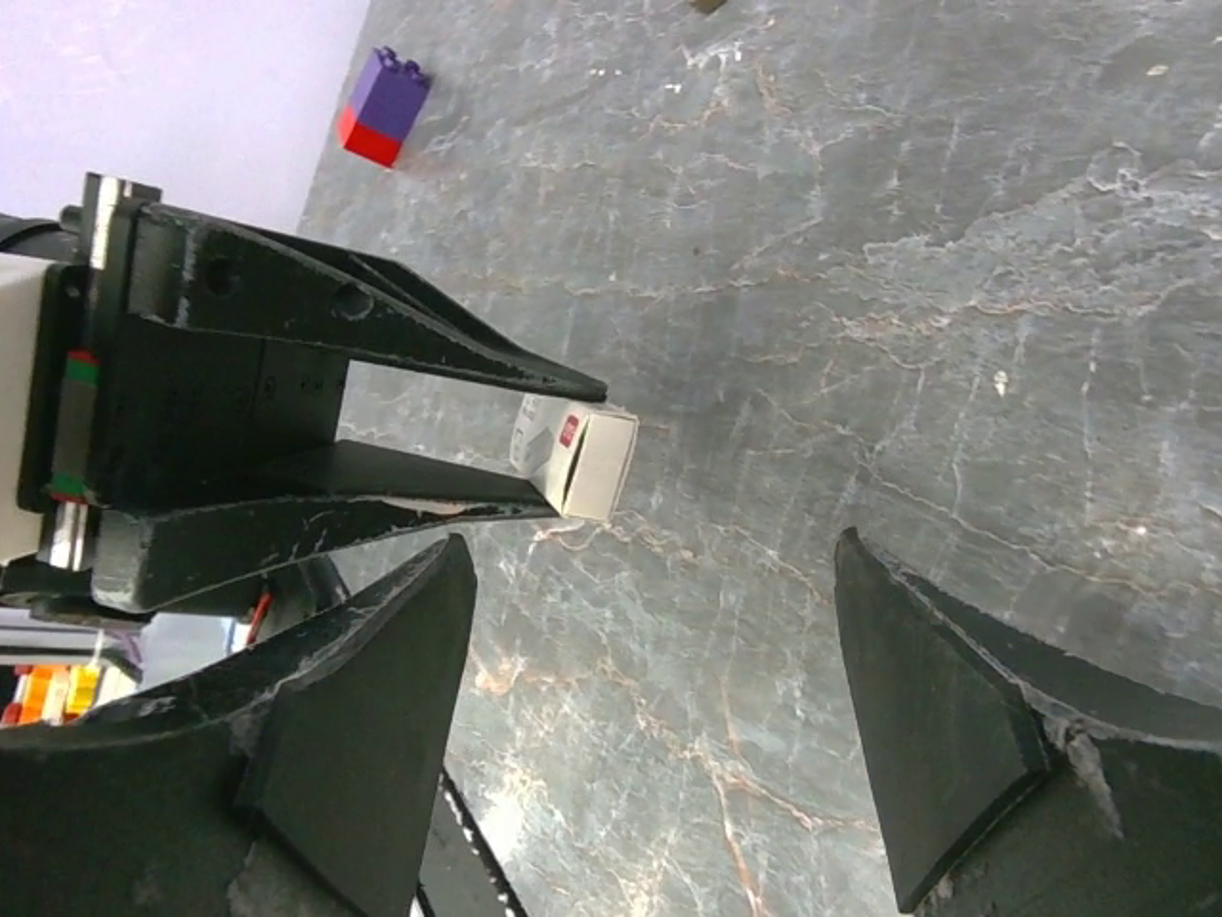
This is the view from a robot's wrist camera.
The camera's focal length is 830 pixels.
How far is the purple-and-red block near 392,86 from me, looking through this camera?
~50 cm

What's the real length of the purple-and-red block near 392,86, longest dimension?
~6 cm

